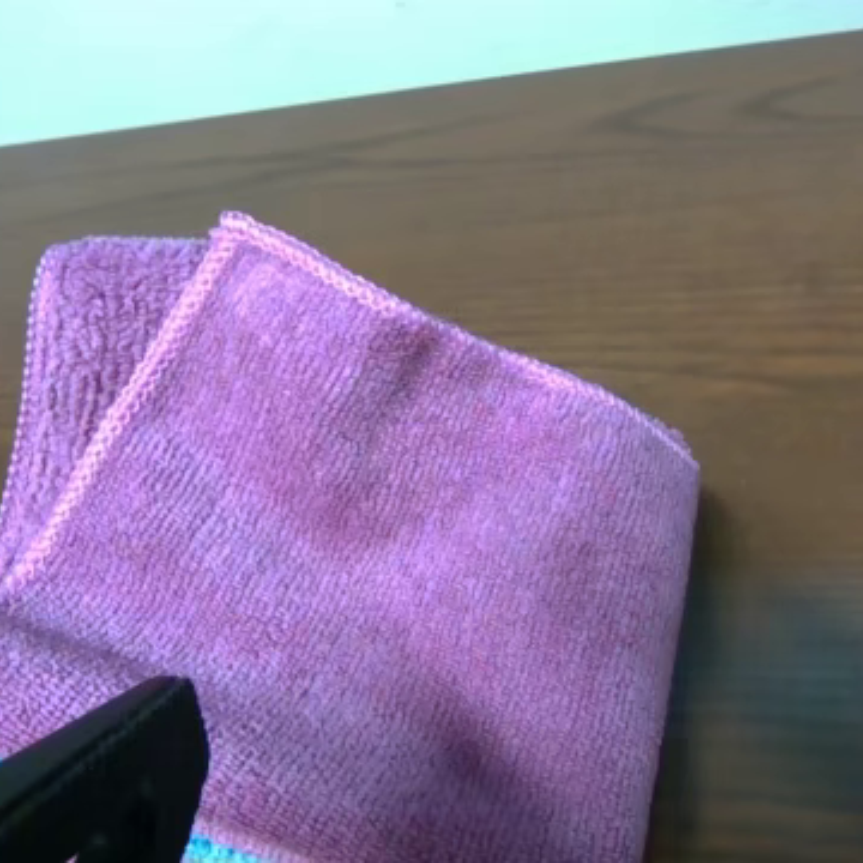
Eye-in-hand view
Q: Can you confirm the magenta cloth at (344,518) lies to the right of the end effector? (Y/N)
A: N.
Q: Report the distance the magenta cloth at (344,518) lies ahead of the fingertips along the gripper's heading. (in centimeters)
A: 8
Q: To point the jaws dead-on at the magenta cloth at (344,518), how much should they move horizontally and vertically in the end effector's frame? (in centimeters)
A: left: 4, down: 2
